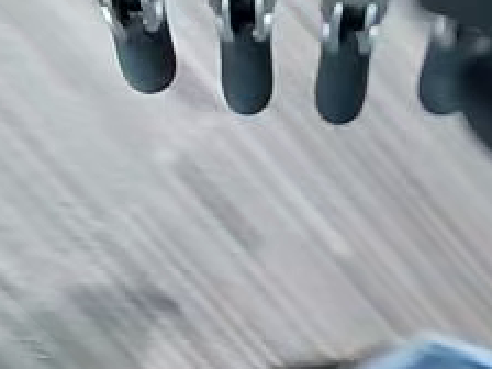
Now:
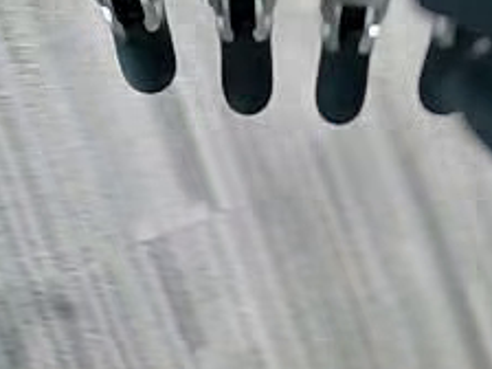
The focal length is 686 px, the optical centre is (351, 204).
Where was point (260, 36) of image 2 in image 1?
on the gripper
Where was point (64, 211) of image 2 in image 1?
[82, 166]
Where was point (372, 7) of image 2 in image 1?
on the gripper
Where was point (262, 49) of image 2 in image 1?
on the gripper
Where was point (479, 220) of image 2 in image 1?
hidden
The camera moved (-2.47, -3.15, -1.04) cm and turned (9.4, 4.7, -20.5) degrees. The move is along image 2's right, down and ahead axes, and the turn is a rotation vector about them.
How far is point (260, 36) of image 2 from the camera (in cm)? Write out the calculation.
Same point in image 1: it moves with the camera, so can't triangulate
Depth ≈ 18.3 cm
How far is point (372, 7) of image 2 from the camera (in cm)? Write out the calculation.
Same point in image 1: it moves with the camera, so can't triangulate
Depth ≈ 14.8 cm
